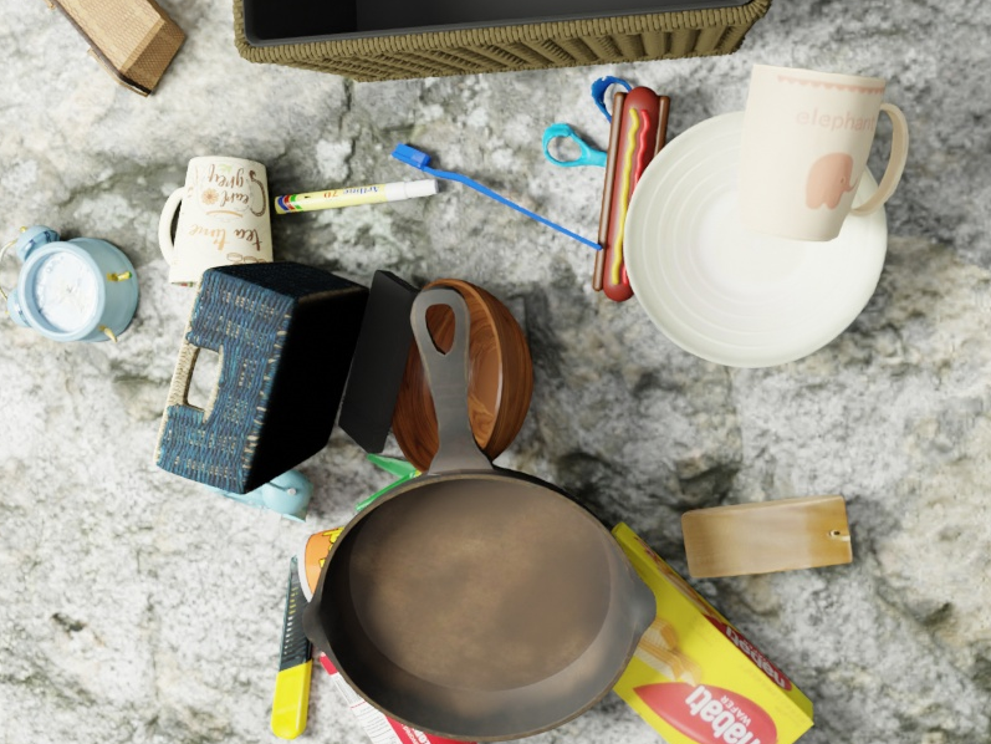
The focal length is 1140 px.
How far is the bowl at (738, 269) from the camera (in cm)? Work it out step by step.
Edges: (639, 180), (854, 321)
Physical size across the view ~ 18.3 cm
Size in pixels = sqrt((854 - 639)**2 + (321 - 180)**2) = 257 px
Depth = focal length * physical size / size in pixels = 1140 * 18.3 / 257 = 81.2 cm
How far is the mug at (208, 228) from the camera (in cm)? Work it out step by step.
Edges: (196, 157), (196, 283)
Physical size across the view ~ 10.1 cm
Size in pixels = 283 - 157 = 126 px
Depth = focal length * physical size / size in pixels = 1140 * 10.1 / 126 = 91.4 cm
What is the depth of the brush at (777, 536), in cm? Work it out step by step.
Edges: (685, 546), (850, 528)
Physical size across the view ~ 12.2 cm
Size in pixels = sqrt((850 - 685)**2 + (546 - 528)**2) = 166 px
Depth = focal length * physical size / size in pixels = 1140 * 12.2 / 166 = 83.8 cm
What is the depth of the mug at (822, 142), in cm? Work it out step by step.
Edges: (822, 72), (822, 242)
Physical size across the view ~ 10.9 cm
Size in pixels = 242 - 72 = 170 px
Depth = focal length * physical size / size in pixels = 1140 * 10.9 / 170 = 73.1 cm
